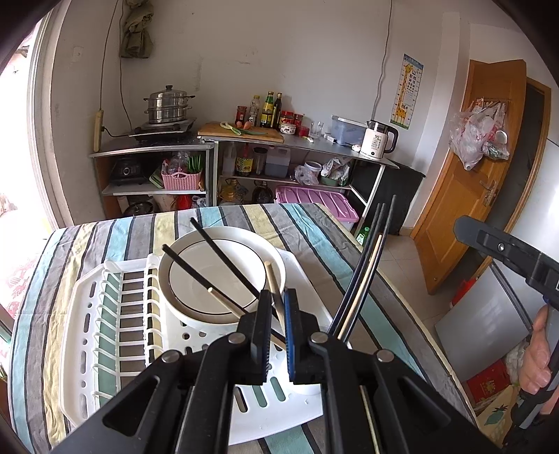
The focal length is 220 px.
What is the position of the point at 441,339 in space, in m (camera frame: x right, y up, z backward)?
(1.046, -0.632, -0.948)

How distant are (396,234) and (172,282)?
7.022 ft

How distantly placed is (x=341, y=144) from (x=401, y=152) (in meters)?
0.788

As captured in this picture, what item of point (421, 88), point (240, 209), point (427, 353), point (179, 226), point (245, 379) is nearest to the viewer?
point (245, 379)

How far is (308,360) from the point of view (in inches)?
2.75

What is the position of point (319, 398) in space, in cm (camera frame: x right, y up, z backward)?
(4.9, -18.2, -19.4)

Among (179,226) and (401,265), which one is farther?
(401,265)

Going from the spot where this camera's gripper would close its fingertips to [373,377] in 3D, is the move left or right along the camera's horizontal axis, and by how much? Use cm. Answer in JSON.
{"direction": "right", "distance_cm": 3.4}

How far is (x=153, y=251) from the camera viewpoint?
1.123 ft

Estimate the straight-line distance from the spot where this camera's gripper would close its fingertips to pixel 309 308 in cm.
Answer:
18.4

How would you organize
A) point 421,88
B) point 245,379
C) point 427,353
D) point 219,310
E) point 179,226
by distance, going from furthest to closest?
1. point 421,88
2. point 179,226
3. point 427,353
4. point 219,310
5. point 245,379

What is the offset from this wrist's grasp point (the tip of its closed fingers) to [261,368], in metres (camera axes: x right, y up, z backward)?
(-0.005, -0.012, 0.063)

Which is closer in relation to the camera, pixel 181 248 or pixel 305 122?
pixel 181 248

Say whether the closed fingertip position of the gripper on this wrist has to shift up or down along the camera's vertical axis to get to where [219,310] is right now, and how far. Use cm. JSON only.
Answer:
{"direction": "down", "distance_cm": 3.9}

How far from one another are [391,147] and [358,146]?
215 mm

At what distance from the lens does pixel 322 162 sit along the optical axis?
1.561 m

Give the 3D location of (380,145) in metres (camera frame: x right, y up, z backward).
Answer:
(0.615, 0.557, -1.076)

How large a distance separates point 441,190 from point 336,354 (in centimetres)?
211.6

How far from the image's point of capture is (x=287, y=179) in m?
1.457

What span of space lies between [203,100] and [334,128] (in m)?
0.913

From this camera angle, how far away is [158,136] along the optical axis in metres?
0.879

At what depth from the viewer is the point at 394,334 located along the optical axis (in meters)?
0.288

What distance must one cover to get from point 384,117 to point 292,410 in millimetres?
1881

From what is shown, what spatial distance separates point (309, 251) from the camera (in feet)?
1.369

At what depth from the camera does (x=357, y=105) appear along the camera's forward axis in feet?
4.262

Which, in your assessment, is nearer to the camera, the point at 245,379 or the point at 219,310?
the point at 245,379

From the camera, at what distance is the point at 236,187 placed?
4.757ft
